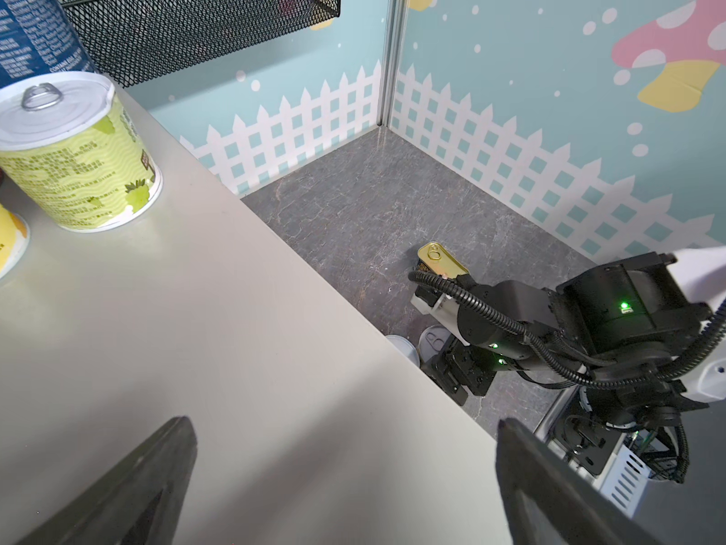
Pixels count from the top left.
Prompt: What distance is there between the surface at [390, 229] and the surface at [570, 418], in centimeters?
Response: 43.4 cm.

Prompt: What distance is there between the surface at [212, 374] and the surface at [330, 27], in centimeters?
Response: 75.2 cm.

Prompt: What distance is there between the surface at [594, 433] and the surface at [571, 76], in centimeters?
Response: 56.1 cm.

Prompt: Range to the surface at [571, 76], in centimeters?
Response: 57.1 cm.

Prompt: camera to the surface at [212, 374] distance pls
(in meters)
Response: 0.148 m.

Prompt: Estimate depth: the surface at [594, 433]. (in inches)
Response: 18.7 in.

